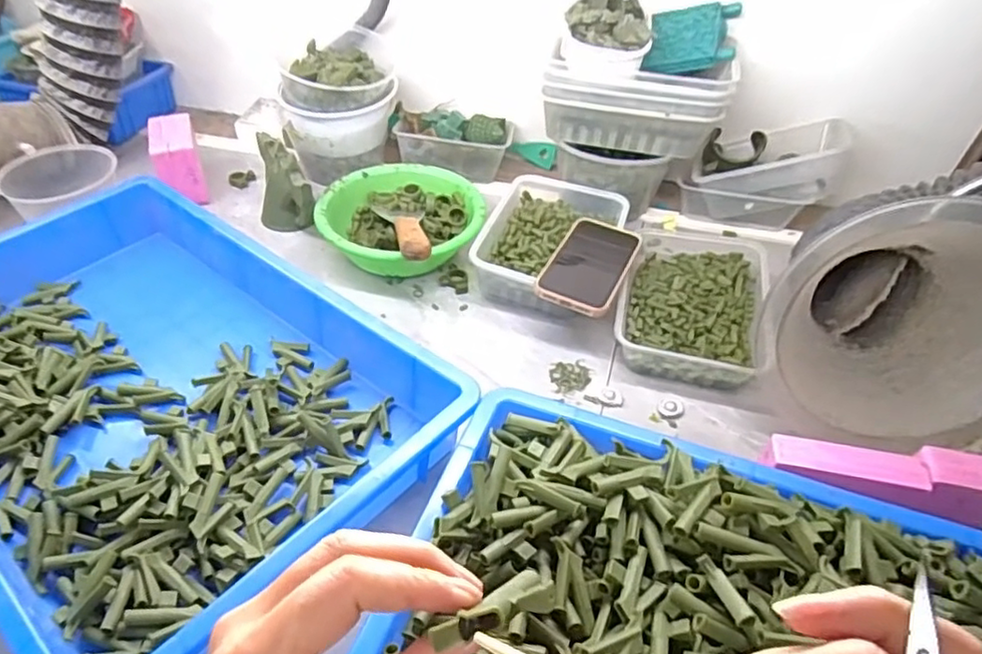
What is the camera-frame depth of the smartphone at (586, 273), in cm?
68.0
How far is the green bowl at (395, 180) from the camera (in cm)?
78.2
